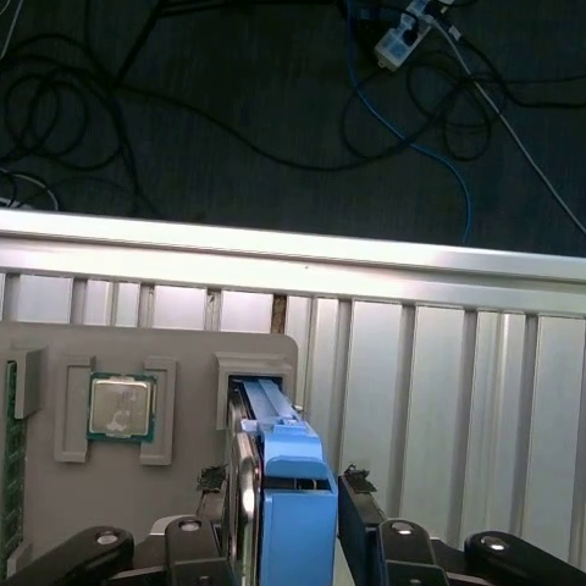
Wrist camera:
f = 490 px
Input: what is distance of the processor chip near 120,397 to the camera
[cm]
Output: Roughly 26.4 cm from the viewpoint.
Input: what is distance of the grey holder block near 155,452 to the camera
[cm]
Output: Roughly 26.8 cm from the viewpoint.
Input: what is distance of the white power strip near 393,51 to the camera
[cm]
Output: Roughly 108.9 cm from the viewpoint.
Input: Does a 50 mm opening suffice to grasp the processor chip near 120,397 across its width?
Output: Yes.
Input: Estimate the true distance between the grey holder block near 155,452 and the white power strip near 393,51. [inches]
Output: I'd say 44.0 in.
